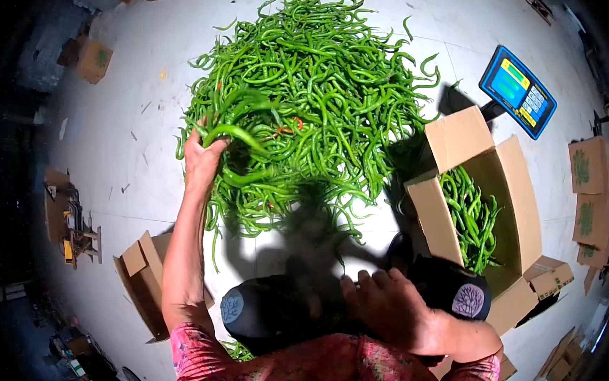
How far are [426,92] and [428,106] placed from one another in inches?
2.70

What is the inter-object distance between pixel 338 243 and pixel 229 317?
0.46m

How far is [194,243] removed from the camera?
0.33 m

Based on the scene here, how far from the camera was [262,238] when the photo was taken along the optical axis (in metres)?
0.75

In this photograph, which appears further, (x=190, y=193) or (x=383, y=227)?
(x=383, y=227)

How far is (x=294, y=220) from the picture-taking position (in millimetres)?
696

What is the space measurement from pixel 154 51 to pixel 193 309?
1.36 m

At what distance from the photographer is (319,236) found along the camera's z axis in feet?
2.25

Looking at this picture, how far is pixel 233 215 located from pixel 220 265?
0.766ft

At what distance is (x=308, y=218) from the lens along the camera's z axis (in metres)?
0.68

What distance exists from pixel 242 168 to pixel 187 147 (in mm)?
295

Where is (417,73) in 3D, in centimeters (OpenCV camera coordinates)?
(44.3, -46.7, 68.1)

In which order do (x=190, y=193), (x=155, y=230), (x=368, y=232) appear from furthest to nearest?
(x=155, y=230), (x=368, y=232), (x=190, y=193)

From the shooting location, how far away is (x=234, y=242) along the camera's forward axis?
0.76 m

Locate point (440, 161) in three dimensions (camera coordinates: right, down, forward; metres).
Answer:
(0.260, -0.056, 0.353)

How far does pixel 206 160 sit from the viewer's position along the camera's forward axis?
1.080 feet

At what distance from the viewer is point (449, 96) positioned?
2.213 feet

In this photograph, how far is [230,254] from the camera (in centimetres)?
76.5

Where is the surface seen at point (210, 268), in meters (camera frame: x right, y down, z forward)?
(-0.371, 0.304, 0.759)

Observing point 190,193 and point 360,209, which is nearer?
point 190,193

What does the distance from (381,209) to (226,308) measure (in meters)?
0.57

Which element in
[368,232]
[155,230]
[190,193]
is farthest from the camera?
[155,230]
